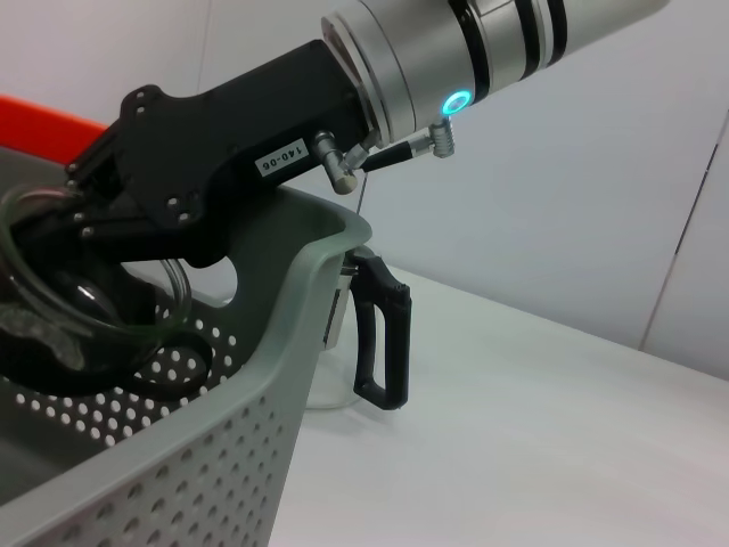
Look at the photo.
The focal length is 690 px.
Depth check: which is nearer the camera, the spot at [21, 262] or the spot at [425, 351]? spot at [21, 262]
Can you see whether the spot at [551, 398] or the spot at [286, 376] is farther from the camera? spot at [551, 398]
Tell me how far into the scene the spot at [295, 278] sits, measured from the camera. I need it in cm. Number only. 21.1
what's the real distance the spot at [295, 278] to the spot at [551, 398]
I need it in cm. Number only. 46.5
